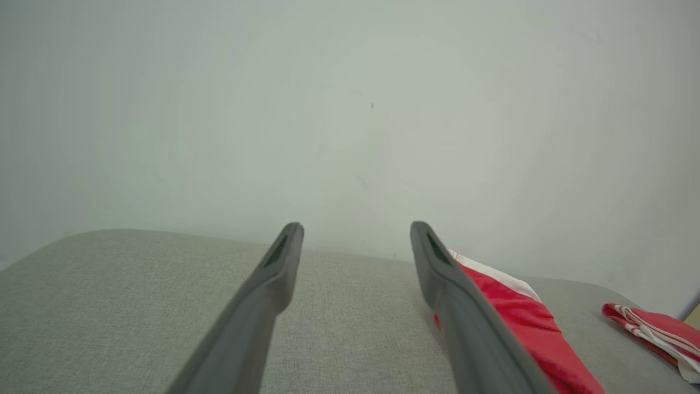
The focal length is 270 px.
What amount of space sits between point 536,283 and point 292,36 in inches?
26.11

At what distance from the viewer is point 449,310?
0.074 metres

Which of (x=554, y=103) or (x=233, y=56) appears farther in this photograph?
(x=554, y=103)

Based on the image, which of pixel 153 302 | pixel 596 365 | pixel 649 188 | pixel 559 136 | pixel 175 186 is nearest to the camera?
pixel 153 302

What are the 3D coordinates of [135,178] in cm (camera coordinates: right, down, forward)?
(-45.0, -6.4, 54.2)

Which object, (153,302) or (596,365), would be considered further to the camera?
(596,365)

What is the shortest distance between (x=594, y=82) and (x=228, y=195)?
0.900m

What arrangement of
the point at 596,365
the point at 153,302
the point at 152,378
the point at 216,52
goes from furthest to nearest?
1. the point at 216,52
2. the point at 596,365
3. the point at 153,302
4. the point at 152,378

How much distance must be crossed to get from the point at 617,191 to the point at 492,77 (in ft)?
1.722

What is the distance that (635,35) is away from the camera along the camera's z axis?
589 millimetres

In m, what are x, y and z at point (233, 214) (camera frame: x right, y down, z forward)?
(-0.264, 0.013, 0.593)

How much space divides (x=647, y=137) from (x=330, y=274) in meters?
0.940

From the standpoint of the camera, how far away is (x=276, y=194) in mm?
592

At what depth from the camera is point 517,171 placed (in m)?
0.661

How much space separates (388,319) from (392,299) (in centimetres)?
4.1

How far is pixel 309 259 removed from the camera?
41.3 cm

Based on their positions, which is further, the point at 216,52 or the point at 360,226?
the point at 360,226

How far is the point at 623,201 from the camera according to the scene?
2.433 ft

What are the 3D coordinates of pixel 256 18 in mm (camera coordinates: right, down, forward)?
(-175, -350, 478)

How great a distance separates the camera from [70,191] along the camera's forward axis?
21.00 inches

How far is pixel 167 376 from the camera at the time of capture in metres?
0.201

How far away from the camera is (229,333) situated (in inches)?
2.38

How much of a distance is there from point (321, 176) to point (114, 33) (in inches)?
18.04
